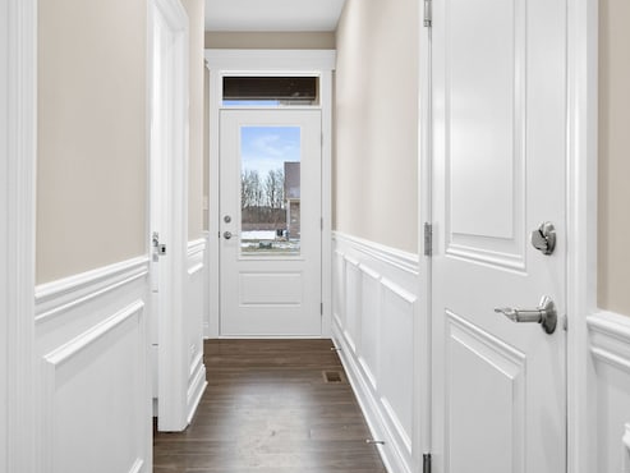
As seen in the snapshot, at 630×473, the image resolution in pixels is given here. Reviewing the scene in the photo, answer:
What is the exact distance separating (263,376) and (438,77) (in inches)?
98.7

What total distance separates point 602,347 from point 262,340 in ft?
13.0

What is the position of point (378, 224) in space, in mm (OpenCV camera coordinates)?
(318, -62, 2679)

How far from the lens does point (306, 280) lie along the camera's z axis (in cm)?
480

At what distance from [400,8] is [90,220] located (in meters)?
1.56

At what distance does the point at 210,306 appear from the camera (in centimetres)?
469

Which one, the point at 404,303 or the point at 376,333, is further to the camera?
the point at 376,333

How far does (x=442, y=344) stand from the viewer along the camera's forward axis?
172 cm

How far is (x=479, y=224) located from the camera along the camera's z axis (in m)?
1.40

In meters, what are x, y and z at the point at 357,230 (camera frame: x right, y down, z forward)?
(0.27, -0.04, 3.41)

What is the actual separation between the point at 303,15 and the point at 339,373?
2.87 meters

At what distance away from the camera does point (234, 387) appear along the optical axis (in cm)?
333

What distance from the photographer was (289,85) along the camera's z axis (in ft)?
16.1

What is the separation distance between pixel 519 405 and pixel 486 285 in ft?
0.96

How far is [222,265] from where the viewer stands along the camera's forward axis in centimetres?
471

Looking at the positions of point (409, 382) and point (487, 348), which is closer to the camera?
point (487, 348)

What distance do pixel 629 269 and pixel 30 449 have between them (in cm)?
113

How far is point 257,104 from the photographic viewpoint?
4.72m

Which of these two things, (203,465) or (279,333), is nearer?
(203,465)

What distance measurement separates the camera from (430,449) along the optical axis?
5.95 feet

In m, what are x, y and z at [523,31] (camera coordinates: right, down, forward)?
(0.45, -0.44, 1.16)

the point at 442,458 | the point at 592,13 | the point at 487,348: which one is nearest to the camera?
the point at 592,13

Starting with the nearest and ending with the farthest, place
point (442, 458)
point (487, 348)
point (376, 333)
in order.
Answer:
point (487, 348) < point (442, 458) < point (376, 333)
